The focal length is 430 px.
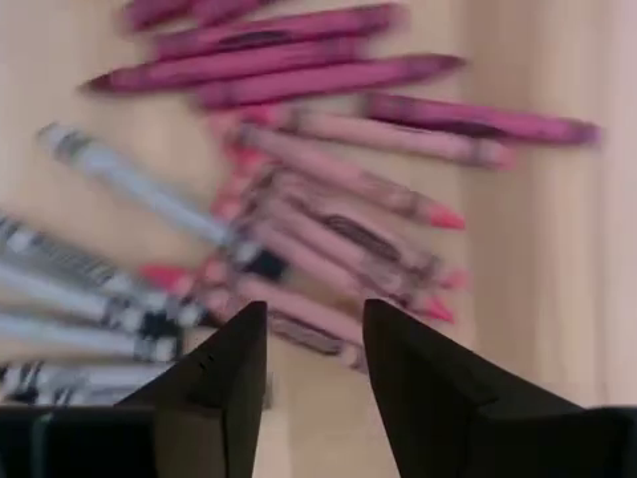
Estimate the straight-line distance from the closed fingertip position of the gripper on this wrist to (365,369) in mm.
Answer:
55

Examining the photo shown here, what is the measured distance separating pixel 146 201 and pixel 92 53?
0.173 ft

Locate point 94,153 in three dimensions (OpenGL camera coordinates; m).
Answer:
(-0.077, 0.029, -0.141)

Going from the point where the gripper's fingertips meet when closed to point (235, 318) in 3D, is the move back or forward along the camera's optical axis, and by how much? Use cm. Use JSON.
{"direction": "back", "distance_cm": 1.9}

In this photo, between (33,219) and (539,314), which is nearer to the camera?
(33,219)

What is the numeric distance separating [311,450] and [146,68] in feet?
0.477

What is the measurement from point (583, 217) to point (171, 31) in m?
0.156

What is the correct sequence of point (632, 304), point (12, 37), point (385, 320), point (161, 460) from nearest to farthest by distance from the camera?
point (161, 460) → point (385, 320) → point (12, 37) → point (632, 304)

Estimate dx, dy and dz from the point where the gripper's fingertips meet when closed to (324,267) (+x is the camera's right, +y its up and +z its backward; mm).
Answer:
(1, 9, -41)

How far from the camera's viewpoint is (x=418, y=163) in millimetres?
152

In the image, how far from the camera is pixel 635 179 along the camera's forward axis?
16.1cm

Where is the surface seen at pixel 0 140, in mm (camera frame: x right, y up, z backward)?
(-109, 34, -137)

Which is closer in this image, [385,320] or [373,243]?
[385,320]

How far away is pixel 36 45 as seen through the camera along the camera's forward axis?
0.448ft

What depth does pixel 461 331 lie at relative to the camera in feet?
0.518

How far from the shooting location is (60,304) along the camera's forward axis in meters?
0.143

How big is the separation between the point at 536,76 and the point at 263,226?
0.108 m

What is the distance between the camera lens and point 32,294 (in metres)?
0.142

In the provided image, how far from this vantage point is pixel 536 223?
159 millimetres

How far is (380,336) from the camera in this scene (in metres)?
0.094

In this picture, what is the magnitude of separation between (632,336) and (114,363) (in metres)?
0.187

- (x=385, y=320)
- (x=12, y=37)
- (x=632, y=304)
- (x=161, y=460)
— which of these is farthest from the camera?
(x=632, y=304)

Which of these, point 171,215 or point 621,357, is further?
point 621,357

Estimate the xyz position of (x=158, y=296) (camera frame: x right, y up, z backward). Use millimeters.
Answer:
(-55, -20, -144)

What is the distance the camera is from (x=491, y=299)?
0.522 feet

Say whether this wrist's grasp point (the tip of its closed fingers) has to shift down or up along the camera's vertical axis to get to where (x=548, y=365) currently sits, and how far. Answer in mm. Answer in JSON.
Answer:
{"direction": "down", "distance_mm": 27}

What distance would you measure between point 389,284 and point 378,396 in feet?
0.198
